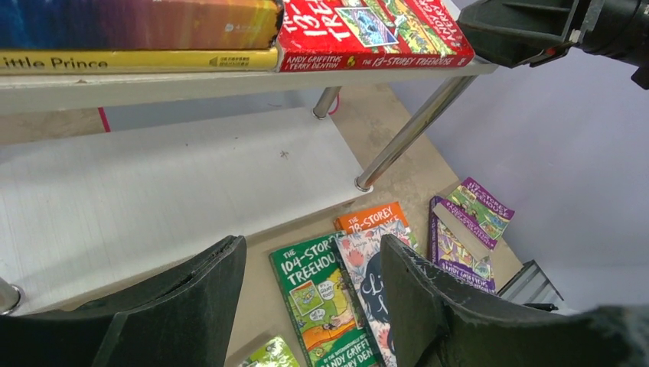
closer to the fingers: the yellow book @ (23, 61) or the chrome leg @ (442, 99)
closer: the yellow book
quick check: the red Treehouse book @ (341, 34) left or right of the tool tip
right
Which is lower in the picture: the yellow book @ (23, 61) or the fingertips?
The fingertips are lower in the picture.
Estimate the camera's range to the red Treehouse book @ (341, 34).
The depth is 21.3 centimetres.
